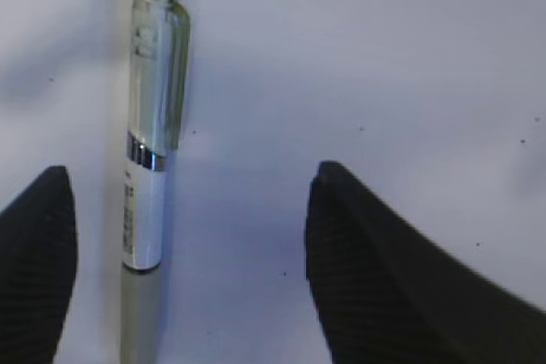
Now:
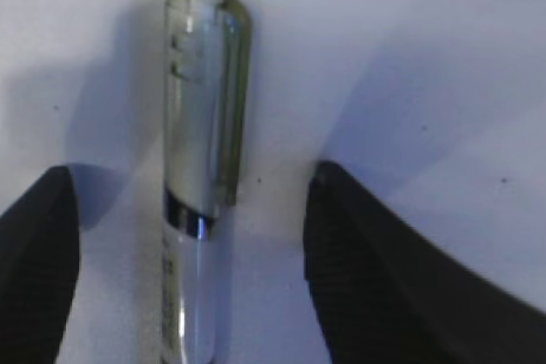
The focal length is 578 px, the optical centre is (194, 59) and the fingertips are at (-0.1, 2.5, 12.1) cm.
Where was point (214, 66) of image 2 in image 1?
[164, 48]
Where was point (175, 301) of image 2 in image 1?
[134, 217]
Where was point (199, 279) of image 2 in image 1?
[151, 200]
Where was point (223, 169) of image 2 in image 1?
[170, 121]
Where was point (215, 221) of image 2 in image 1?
[163, 158]
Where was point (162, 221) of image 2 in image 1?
[126, 159]
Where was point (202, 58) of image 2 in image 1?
[156, 43]
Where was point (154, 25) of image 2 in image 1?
[124, 21]
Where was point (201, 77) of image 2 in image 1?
[155, 55]
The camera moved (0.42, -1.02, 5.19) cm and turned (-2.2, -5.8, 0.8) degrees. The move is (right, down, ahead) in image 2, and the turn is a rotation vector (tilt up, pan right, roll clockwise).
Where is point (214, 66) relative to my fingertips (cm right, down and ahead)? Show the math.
Match in image 1: (164, 48)
Lens distortion: small
With the camera's turn undone = (164, 48) rotated by (2.2, 5.8, -0.8) degrees = (222, 26)
Parallax in y = 26 - 66 = -40 px
Pixels from centre = 26 - 59 = -33 px
Depth = (focal length * move down - pixels from centre * move ahead) / parallax = (578 * (-1.02) - (-33) * 5.19) / (-40) = (-589.56 - (-171.27)) / (-40) = -418.29 / (-40) = 10.5 cm
Right of the camera = (x - centre x) * depth / focal length = (214 - 194) * 10.5 / 578 = 0.4 cm
Down from the camera = (y - centre y) * depth / focal length = (66 - 59) * 10.5 / 578 = 0.1 cm
From the fingertips = (right, down, depth) - fingertips = (0.4, 0.1, 10.5) - (-0.1, 2.5, 12.1) = (0.5, -2.4, -1.6) cm
Is that point where the fingertips would close? no
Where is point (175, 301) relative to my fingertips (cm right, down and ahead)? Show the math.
Match in image 1: (134, 217)
Lens distortion: small
With the camera's turn undone = (134, 217) rotated by (2.2, 5.8, -0.8) degrees = (195, 193)
Parallax in y = 193 - 301 = -108 px
Pixels from centre = 193 - 59 = 134 px
Depth = (focal length * move down - pixels from centre * move ahead) / parallax = (578 * (-1.02) - 134 * 5.19) / (-108) = (-589.56 - 695.46) / (-108) = -1285.02 / (-108) = 11.9 cm
Right of the camera = (x - centre x) * depth / focal length = (175 - 194) * 11.9 / 578 = -0.4 cm
Down from the camera = (y - centre y) * depth / focal length = (301 - 59) * 11.9 / 578 = 5.0 cm
From the fingertips = (right, down, depth) - fingertips = (-0.4, 5.0, 11.9) - (-0.1, 2.5, 12.1) = (-0.3, 2.5, -0.2) cm
Is that point where the fingertips would close? no
